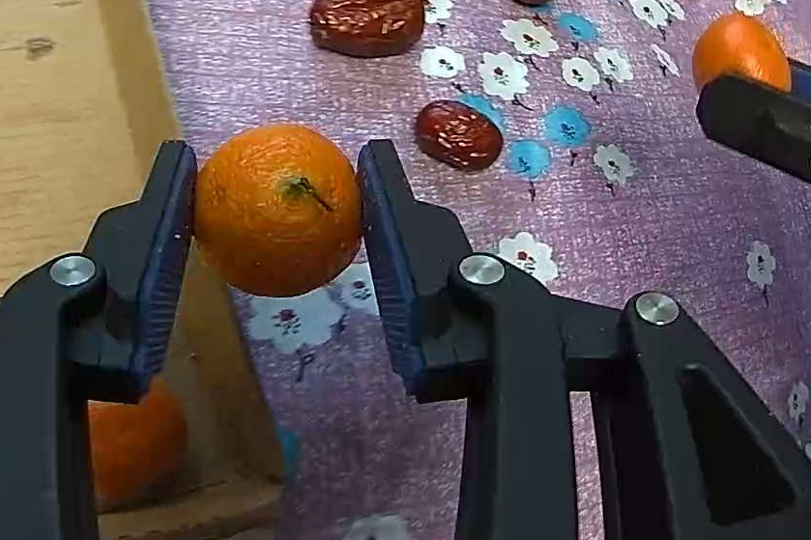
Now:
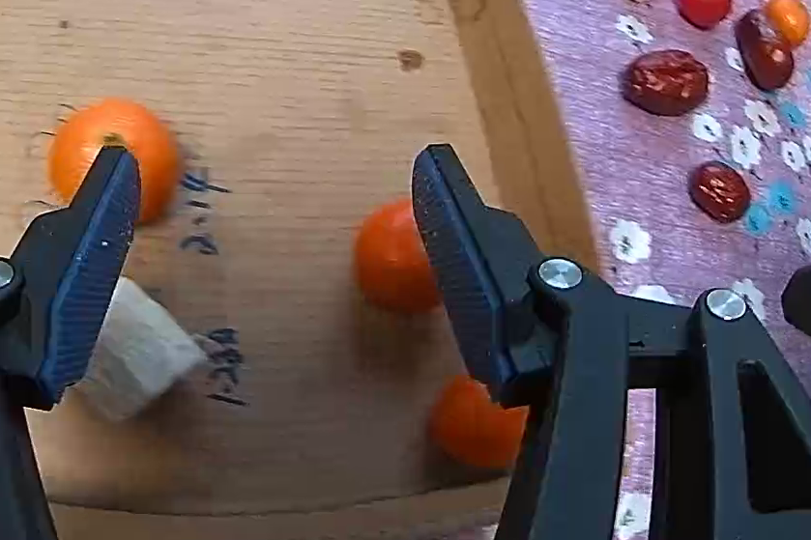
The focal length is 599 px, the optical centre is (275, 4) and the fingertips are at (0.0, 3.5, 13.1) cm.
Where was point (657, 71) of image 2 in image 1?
[342, 9]
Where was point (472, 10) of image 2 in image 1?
out of view
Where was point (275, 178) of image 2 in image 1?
out of view
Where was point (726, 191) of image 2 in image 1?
[457, 135]
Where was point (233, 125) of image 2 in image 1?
out of view
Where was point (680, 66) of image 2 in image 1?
out of view
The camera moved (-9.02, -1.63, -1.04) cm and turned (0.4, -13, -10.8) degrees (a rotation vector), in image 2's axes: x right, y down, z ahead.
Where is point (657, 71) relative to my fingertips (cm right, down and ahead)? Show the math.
In image 1: (342, 9)
Lens distortion: too large to triangulate
Depth by eye ~ 21.2 cm
Right of the camera ~ 16.0 cm
Down from the camera ~ 2.8 cm
Offset = (right, down, depth) - fingertips = (16.0, 2.8, 21.2) - (0.0, 3.5, 13.1) = (16.0, -0.7, 8.1) cm
Between the fingers? no
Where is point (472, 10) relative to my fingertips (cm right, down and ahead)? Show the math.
In image 1: out of view, so can't triangulate
Depth by eye ~ 23.2 cm
Right of the camera ~ 7.9 cm
Down from the camera ~ 0.2 cm
Offset = (right, down, depth) - fingertips = (7.9, 0.2, 23.2) - (0.0, 3.5, 13.1) = (7.9, -3.3, 10.1) cm
Between the fingers? no
